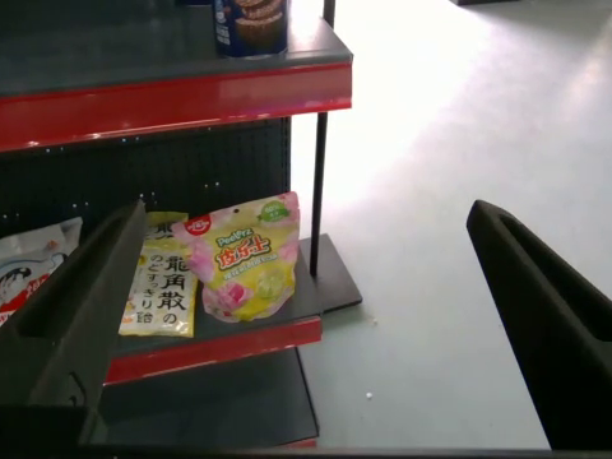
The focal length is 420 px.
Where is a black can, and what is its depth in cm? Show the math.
Location: (267, 32)
Opposite edges: (214, 28), (287, 28)
Span in the image = 287 - 214 = 73 px
True span ≈ 6.1 cm
Depth = focal length * true span / span in the image = 420 * 6.1 / 73 = 35.1 cm
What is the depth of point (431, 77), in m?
2.410
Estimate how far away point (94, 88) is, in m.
0.330
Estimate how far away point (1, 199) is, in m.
0.752
